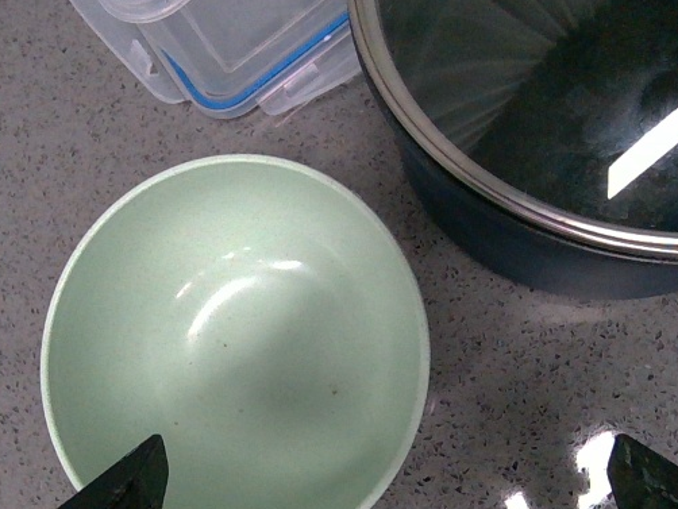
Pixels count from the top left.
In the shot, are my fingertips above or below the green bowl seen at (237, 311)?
below
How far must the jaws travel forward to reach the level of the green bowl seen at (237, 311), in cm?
~13 centimeters
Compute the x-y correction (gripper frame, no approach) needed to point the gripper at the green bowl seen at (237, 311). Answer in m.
left by 0.05 meters, down by 0.04 meters
